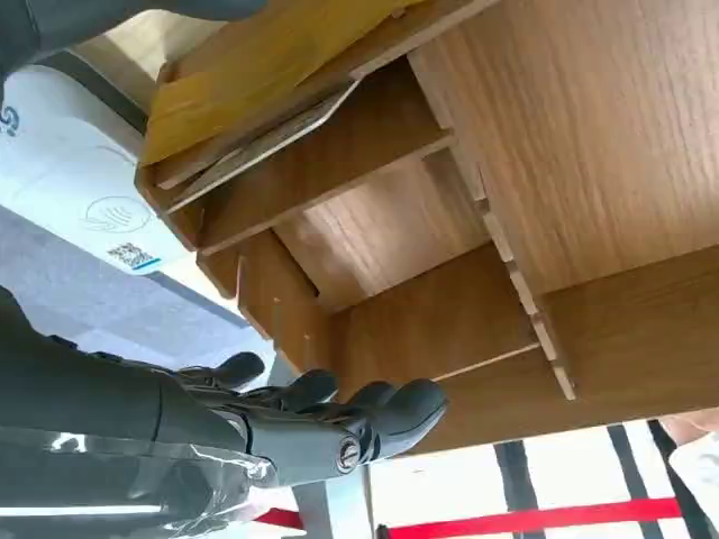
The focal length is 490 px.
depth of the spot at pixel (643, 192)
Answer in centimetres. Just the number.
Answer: 19.8
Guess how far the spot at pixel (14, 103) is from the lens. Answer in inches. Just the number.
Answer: 6.9
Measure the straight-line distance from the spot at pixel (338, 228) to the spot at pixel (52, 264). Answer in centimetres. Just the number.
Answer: 174.1
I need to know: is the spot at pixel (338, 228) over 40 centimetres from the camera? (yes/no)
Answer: No.
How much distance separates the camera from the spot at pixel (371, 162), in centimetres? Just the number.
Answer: 15.2
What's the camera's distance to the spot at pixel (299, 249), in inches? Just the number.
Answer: 9.1
